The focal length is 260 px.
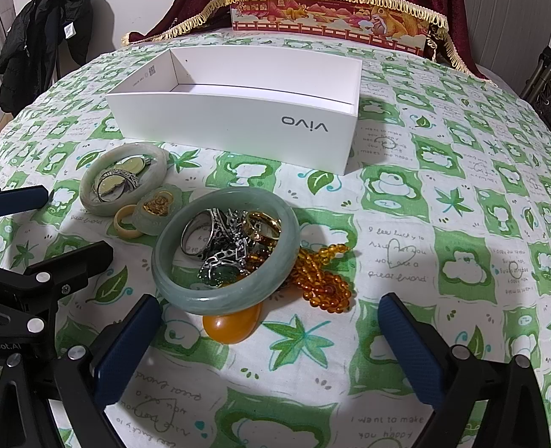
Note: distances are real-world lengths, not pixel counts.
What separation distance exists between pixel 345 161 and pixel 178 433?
0.16 meters

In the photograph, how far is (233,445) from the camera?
0.07 meters

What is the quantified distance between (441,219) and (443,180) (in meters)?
0.04

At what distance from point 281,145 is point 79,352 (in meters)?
0.15

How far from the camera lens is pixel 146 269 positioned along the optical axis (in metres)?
0.12

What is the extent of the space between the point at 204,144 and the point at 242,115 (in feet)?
0.14

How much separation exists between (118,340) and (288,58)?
0.22 m

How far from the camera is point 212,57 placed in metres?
0.20

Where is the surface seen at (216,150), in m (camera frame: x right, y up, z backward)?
(-0.040, 0.051, -0.173)

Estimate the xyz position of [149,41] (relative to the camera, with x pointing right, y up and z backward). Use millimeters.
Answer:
(-302, 444, -461)

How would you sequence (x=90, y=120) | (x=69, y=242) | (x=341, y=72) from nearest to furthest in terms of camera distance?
(x=69, y=242) → (x=341, y=72) → (x=90, y=120)

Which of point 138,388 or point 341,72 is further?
point 341,72

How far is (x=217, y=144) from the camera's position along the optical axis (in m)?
0.17

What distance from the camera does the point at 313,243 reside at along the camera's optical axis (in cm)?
12.9

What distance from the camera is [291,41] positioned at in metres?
0.32

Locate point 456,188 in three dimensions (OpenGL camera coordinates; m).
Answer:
(0.130, 0.026, -0.153)

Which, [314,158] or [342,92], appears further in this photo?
[342,92]

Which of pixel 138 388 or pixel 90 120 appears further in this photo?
pixel 90 120

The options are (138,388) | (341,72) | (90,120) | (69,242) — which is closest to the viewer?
(138,388)

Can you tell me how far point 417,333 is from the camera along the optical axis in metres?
0.08

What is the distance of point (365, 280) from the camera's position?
11.7 centimetres

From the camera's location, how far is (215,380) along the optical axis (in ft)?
0.29

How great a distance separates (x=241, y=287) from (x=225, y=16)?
639 millimetres
